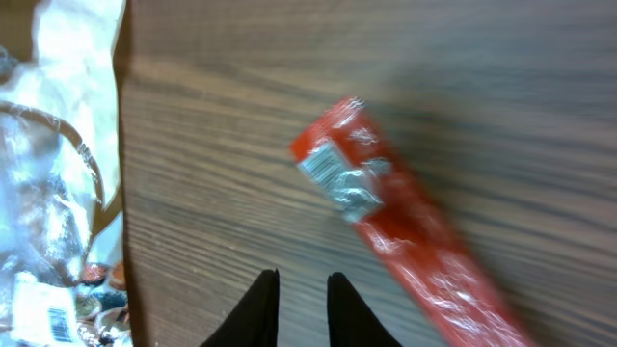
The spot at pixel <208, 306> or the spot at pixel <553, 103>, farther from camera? The spot at pixel <208, 306> is deeper.
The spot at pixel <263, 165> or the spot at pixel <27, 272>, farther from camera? The spot at pixel <27, 272> is deeper.
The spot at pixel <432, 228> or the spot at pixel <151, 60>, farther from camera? The spot at pixel <151, 60> is deeper.
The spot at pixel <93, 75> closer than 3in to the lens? no
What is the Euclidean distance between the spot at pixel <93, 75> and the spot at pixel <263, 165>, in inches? 3.8in
